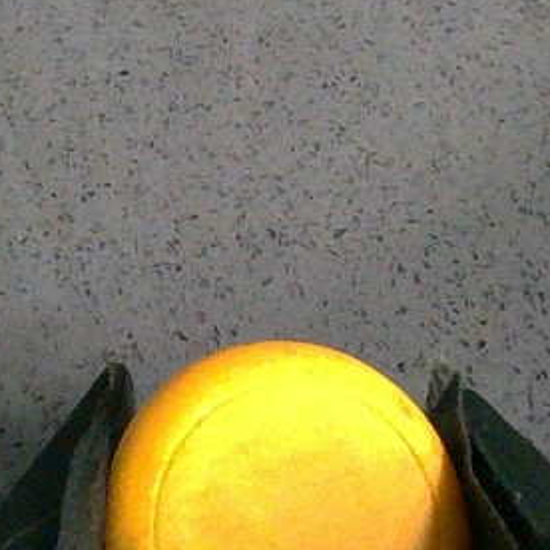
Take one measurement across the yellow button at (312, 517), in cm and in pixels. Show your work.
Physical size ≈ 3.6 cm
Edge pixels: (108, 517), (465, 517)
Size in the image = 465 - 108 = 357 px
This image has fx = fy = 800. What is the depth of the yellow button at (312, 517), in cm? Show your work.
Distance = focal length × physical size / size in the image = 800 × 3.6 / 357 = 8.1 cm
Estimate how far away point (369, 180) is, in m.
0.206
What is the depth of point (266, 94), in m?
0.221
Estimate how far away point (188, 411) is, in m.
0.082
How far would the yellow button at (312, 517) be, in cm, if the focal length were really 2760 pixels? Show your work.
Distance = focal length × physical size / size in the image = 2760 × 3.6 / 357 = 27.8 cm
